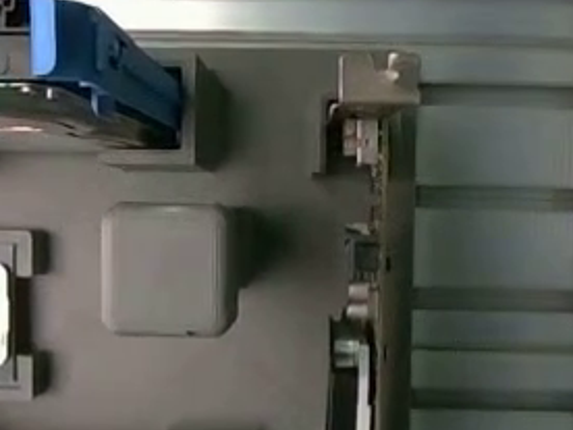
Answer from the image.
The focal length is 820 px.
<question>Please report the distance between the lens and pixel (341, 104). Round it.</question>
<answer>Approximately 0.20 meters</answer>
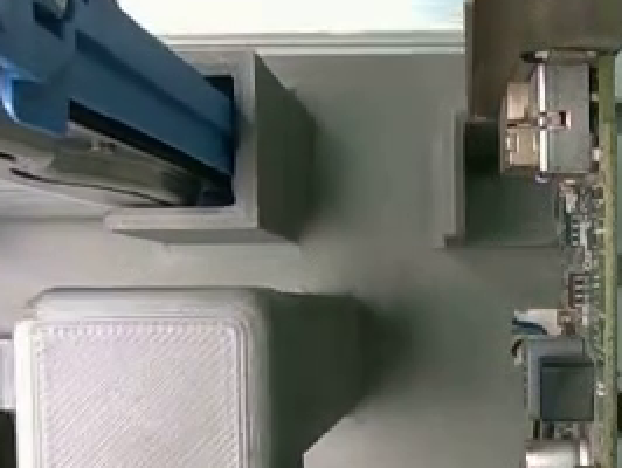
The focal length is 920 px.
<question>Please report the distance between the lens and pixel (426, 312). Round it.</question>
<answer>Approximately 0.24 meters</answer>
